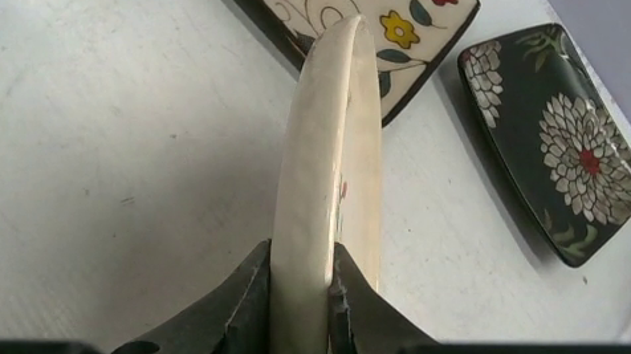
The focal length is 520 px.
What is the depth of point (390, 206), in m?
0.349
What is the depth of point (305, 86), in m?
0.136
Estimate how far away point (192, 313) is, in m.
0.094
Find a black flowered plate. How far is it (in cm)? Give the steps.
Position in the image: (572, 166)
Endpoints: (501, 38), (611, 236)
Size in the image = √((611 - 501)² + (236 - 38)²) = 227 px
Real size ≈ 19.5 cm
Depth = focal length · real size / size in the image = 520 · 19.5 / 227 = 44.7 cm
